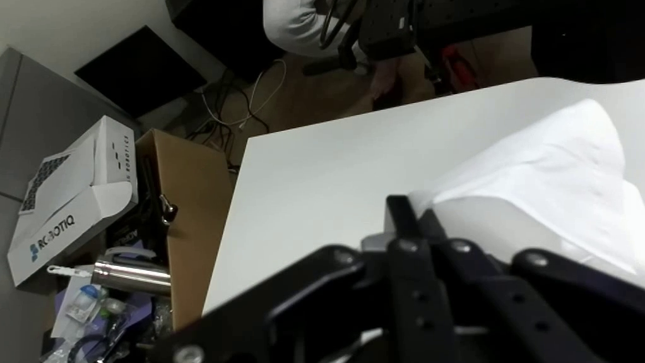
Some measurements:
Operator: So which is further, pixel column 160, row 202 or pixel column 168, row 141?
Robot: pixel column 168, row 141
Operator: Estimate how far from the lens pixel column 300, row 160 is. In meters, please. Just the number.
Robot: 0.70
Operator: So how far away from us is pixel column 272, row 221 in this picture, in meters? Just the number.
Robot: 0.68
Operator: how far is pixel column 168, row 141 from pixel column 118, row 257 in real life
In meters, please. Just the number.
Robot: 0.46
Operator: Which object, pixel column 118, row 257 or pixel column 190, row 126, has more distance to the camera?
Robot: pixel column 190, row 126
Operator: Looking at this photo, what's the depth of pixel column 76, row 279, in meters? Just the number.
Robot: 1.36
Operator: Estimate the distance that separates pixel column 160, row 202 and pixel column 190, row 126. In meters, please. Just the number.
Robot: 1.17
